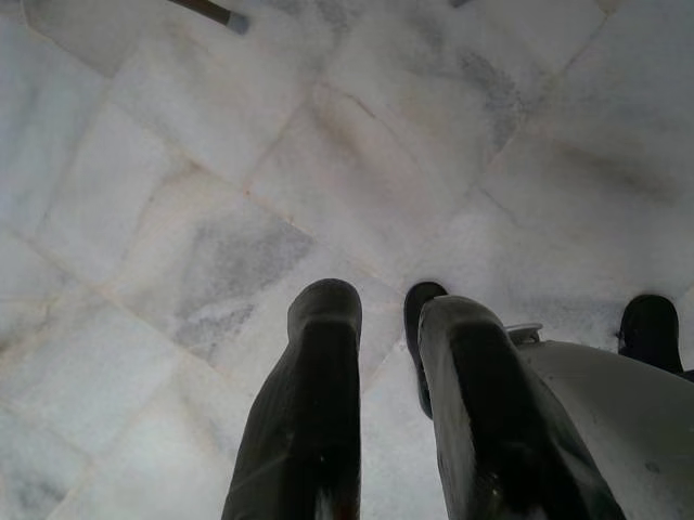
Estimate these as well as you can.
Seen from the camera, point column 395, row 114 lies at a depth of 64.3 cm.
Seen from the camera, point column 102, row 76 lies at a depth of 68.8 cm.
Seen from the camera, point column 132, row 480 lies at a depth of 68.3 cm.
Seen from the camera, point column 48, row 246 lies at a depth of 69.5 cm.
Seen from the camera, point column 599, row 332 lies at a depth of 61.7 cm.
Seen from the camera, point column 626, row 177 lies at a depth of 61.3 cm.
Point column 265, row 323 has a depth from the camera of 66.2 cm.
